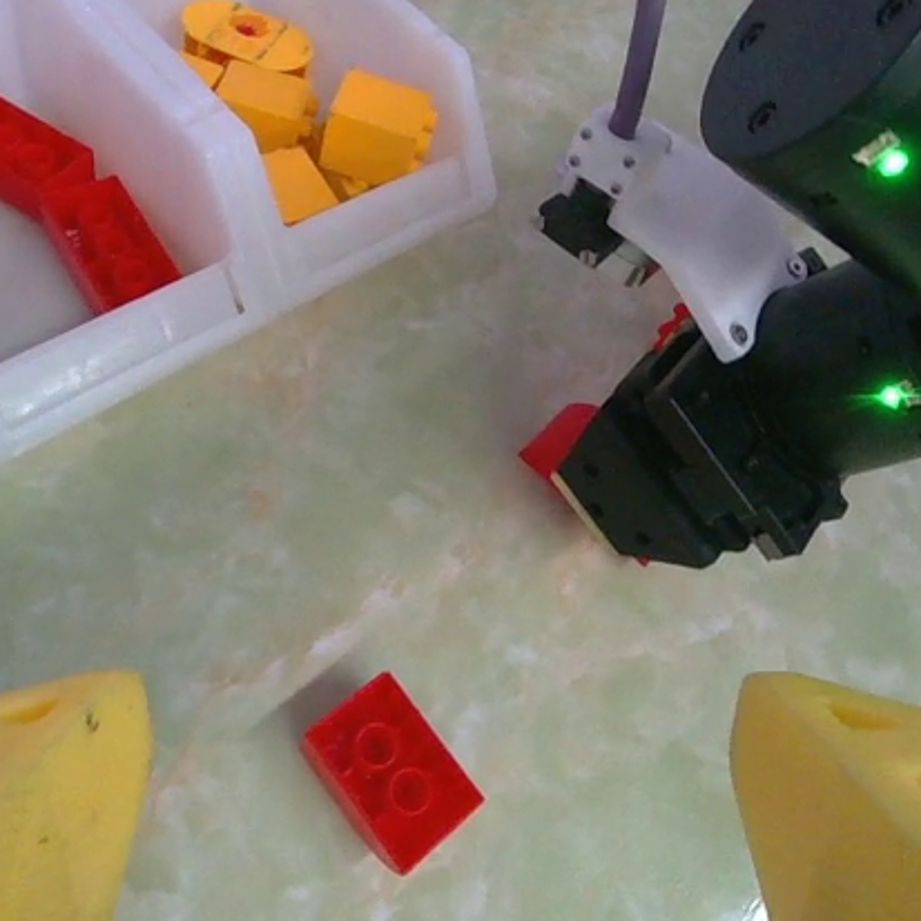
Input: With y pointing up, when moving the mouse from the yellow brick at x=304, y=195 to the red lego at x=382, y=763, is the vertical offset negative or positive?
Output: negative
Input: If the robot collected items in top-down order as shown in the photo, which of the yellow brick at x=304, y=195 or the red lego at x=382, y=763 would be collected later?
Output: the red lego
